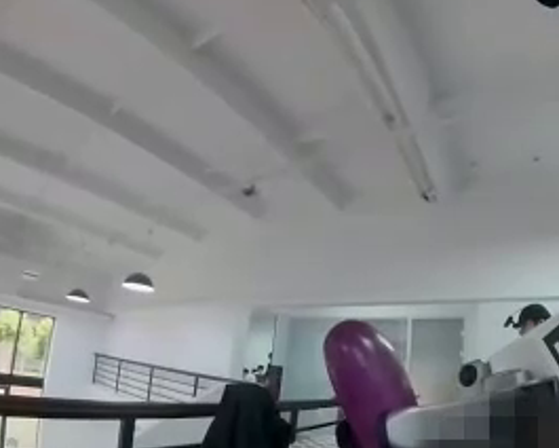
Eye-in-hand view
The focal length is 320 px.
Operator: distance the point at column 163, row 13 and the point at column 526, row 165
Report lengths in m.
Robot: 3.645 metres
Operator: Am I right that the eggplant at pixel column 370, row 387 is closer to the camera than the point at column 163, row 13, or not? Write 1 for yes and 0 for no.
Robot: 1
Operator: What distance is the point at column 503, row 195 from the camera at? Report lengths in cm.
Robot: 334.0 centimetres
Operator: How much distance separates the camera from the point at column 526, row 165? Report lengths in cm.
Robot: 302.1 centimetres
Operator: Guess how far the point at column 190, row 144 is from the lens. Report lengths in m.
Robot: 3.882 metres
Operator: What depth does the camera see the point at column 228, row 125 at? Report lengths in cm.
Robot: 353.0 centimetres
